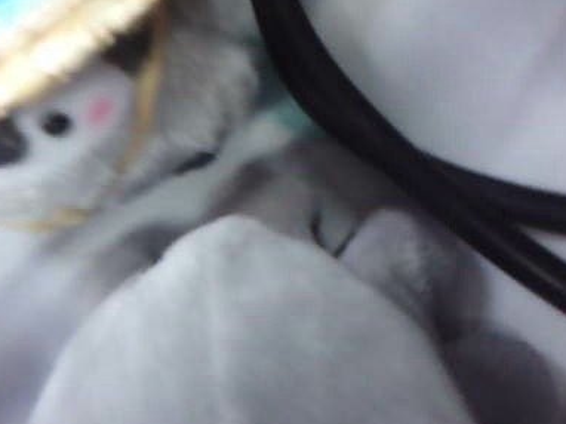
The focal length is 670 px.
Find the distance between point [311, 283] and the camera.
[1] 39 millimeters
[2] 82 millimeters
2
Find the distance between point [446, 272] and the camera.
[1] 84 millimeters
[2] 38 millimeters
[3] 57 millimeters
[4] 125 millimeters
4
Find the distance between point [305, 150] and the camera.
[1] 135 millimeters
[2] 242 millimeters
1
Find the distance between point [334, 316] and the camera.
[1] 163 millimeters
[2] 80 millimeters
2
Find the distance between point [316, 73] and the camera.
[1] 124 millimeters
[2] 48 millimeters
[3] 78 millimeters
1
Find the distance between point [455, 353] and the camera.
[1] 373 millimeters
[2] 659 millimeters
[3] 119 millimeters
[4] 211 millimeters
3
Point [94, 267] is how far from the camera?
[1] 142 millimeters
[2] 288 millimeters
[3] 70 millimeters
1
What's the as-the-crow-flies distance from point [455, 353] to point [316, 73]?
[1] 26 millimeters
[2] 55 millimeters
2
